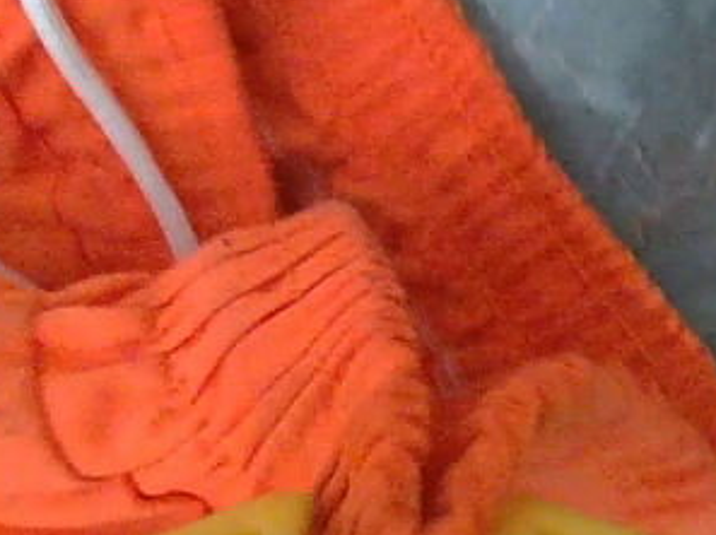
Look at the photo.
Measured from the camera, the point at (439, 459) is nine centimetres away.
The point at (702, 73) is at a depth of sixteen centimetres.
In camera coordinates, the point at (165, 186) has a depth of sixteen centimetres.
